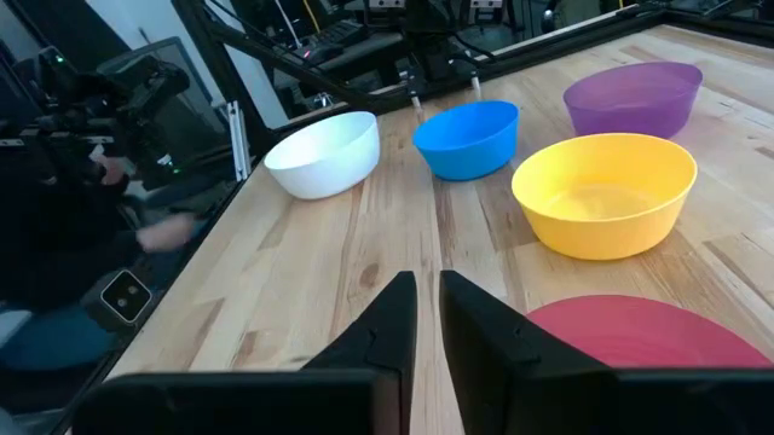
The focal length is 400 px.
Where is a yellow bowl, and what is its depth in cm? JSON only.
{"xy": [600, 186], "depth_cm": 34.0}
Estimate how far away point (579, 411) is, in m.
0.04
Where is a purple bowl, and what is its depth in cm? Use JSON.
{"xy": [633, 109], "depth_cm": 35.7}
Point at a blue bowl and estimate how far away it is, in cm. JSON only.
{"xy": [450, 137], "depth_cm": 48.3}
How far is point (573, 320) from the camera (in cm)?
20.6
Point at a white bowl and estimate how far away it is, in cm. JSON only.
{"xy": [327, 167], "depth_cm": 47.6}
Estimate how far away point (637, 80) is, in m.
0.43
